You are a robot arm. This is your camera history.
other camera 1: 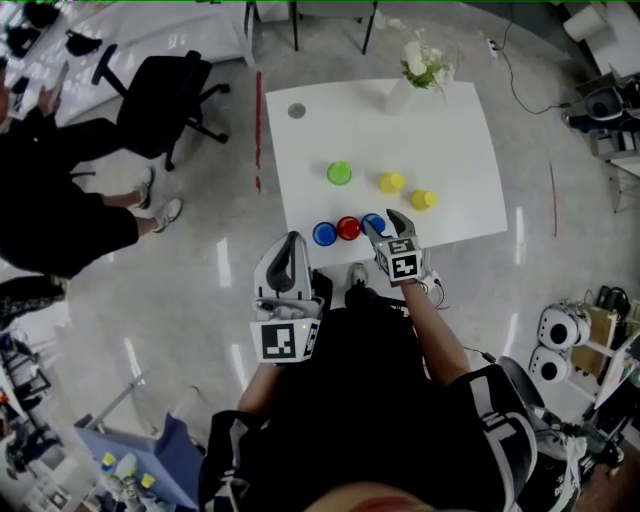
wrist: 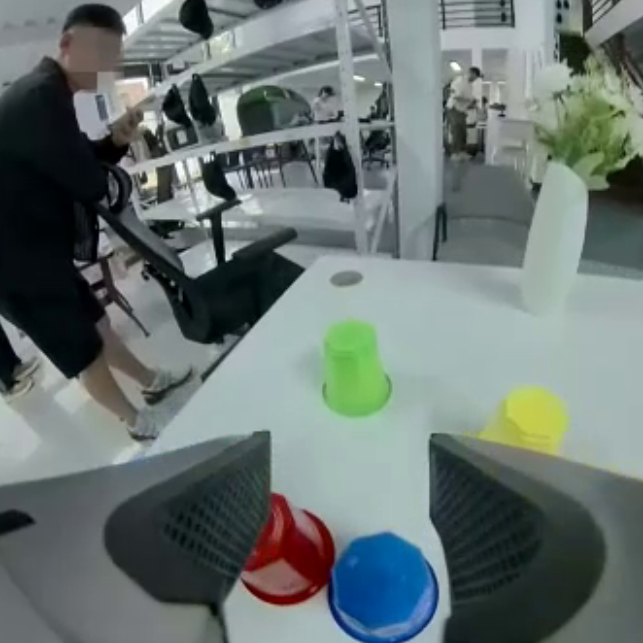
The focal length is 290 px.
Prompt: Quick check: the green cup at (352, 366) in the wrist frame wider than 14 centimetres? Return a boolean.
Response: false

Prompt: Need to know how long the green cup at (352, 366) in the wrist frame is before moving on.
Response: 9.7 centimetres

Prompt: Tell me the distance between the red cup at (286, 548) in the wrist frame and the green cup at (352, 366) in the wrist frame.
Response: 15.3 centimetres

